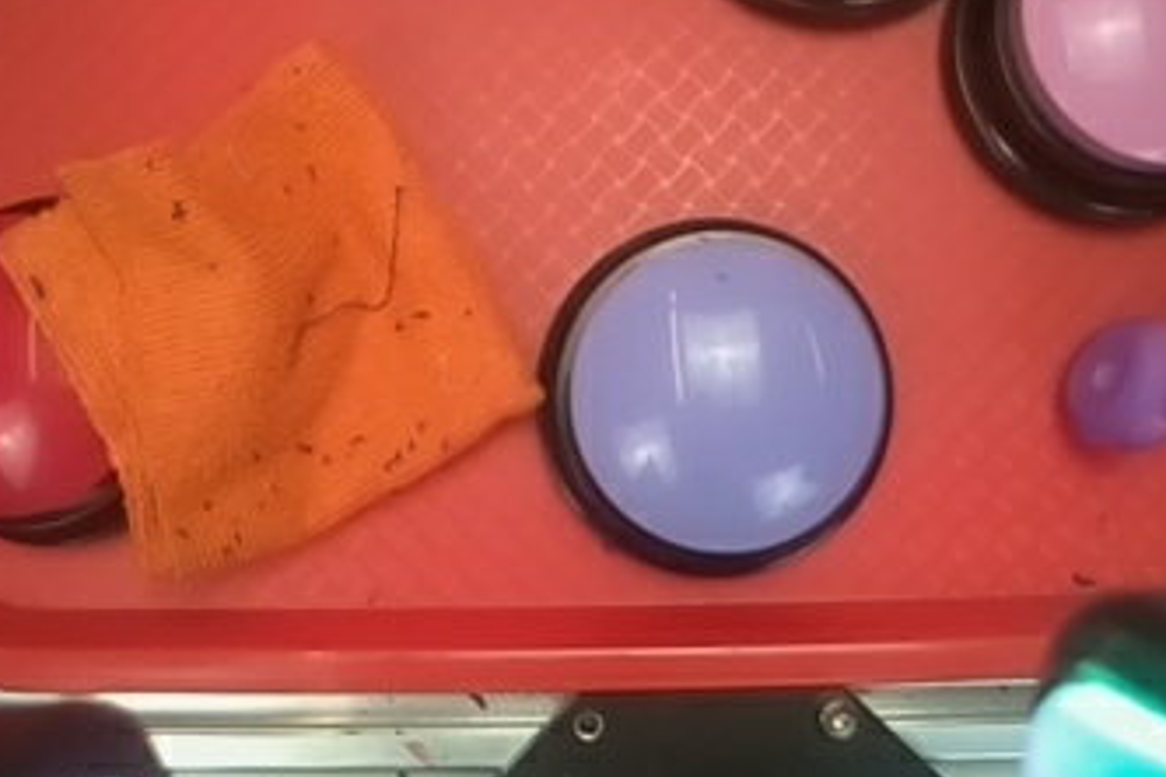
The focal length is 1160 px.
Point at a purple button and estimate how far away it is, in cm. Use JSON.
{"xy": [716, 390], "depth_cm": 26.0}
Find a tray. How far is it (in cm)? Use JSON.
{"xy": [607, 64], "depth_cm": 29.7}
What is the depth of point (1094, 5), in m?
0.269
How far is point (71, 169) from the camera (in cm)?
24.1
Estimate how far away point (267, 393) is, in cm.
25.5
